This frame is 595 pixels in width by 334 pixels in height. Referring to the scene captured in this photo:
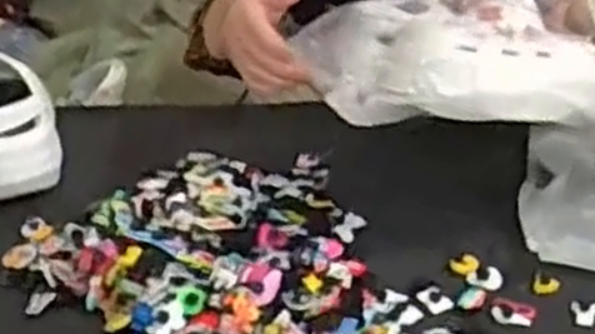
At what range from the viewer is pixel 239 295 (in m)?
0.821

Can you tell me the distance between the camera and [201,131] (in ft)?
3.581

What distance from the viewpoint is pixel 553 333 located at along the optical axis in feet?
2.459

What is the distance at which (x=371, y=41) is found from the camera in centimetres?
90.7

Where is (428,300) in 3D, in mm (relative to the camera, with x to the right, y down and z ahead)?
(106, 108, 802)

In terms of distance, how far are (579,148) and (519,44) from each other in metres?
0.209

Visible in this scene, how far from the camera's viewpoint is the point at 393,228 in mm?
907

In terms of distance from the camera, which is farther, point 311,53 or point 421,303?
point 311,53

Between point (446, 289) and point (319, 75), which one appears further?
point (319, 75)

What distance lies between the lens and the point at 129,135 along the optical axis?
1.083 metres

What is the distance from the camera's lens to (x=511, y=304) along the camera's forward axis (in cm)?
78.6

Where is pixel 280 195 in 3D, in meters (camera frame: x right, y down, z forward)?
(-0.016, 0.028, 0.966)

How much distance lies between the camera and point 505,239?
862 mm

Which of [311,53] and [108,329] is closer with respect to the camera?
[108,329]

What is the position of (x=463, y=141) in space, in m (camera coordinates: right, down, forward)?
(0.157, -0.024, 0.945)

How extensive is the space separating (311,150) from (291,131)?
0.047 meters

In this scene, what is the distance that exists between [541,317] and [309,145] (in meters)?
0.363

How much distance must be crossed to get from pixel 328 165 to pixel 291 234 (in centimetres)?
13.6

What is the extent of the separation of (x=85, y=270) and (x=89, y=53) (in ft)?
2.944

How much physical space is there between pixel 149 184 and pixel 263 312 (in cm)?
23.5

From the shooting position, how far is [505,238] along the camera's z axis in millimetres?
862
